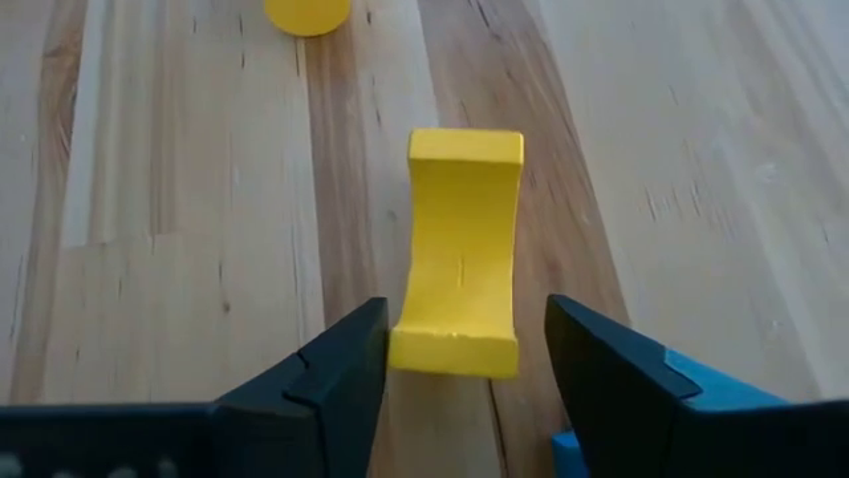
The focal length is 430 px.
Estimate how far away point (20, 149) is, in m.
0.154
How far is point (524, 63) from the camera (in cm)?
14.9
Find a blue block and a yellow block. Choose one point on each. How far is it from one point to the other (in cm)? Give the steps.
Blue block: pixel (564, 452), depth: about 11.1 cm
Yellow block: pixel (453, 337), depth: about 9.7 cm
Gap across the image: about 4.4 cm
Depth gap = 11.1 - 9.7 = 1.4 cm
Straight-line distance = sqrt(gap across the image^2 + depth gap^2) = sqrt(4.4^2 + 1.4^2) = 4.6 cm
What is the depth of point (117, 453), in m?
0.037
